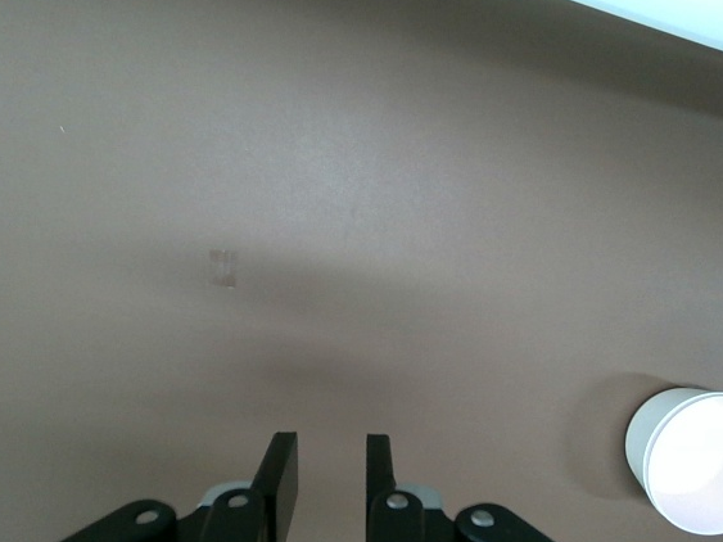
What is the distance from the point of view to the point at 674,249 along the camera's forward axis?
43.4cm

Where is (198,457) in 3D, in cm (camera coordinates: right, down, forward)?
(-13.8, 15.8, 41.9)

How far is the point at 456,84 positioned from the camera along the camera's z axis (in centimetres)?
40.5

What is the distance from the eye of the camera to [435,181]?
412mm

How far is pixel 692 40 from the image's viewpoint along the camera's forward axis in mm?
417

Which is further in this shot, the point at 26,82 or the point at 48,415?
the point at 48,415

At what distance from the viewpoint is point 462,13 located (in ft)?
1.312

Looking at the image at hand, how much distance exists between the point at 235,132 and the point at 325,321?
0.553ft

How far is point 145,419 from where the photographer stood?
412 millimetres

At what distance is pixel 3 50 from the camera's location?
37.6 cm

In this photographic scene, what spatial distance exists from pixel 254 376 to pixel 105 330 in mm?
126

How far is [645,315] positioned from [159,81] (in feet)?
1.485

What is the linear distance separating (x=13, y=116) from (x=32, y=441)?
261 millimetres

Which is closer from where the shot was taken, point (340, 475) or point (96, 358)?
point (96, 358)

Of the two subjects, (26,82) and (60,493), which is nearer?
(26,82)

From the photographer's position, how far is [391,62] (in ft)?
1.310

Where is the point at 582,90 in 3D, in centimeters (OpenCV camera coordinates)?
(18.5, -15.1, 41.4)

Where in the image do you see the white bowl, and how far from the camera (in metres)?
[700, 457], 0.447 metres
